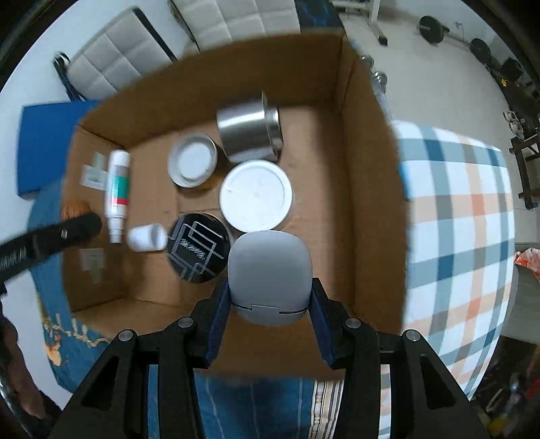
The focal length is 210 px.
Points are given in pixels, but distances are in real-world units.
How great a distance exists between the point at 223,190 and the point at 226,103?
104mm

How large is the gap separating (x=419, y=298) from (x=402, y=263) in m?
0.135

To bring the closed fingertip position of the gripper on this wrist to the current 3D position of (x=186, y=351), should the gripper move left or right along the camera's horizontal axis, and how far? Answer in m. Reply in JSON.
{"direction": "left", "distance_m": 0.031}

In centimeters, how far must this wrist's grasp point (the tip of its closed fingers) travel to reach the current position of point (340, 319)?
5.8

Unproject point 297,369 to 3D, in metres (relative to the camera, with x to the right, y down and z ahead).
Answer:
(0.020, 0.096, 0.118)

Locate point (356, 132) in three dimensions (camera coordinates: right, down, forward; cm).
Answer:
(7.9, -8.6, 15.9)

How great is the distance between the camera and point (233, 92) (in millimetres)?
180

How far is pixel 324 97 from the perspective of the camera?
0.187 m

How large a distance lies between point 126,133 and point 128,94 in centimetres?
7.9

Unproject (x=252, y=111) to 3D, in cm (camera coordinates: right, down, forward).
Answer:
(-1.2, -9.5, 14.8)

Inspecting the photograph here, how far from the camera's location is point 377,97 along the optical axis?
10.2 centimetres

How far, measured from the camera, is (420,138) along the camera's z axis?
18.5 cm

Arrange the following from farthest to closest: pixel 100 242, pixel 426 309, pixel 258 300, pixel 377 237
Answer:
pixel 100 242, pixel 426 309, pixel 377 237, pixel 258 300

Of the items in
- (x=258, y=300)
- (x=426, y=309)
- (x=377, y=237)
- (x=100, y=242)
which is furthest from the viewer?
(x=100, y=242)

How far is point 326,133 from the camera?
201 millimetres

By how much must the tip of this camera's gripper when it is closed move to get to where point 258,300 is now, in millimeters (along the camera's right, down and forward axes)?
(-6, 1, -24)

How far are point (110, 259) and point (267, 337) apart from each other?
238mm

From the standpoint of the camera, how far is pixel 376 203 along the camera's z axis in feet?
0.463

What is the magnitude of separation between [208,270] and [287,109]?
7.77 inches

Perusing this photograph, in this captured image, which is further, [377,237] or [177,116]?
[177,116]

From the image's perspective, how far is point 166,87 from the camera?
154 mm

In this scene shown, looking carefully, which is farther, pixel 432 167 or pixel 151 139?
pixel 151 139

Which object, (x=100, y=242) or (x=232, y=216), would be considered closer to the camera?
(x=232, y=216)

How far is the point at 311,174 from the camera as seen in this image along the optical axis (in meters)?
0.204

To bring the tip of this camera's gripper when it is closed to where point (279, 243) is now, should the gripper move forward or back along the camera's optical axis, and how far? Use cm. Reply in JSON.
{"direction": "back", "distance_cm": 2.6}

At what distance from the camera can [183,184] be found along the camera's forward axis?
0.681ft

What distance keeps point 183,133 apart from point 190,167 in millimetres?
66
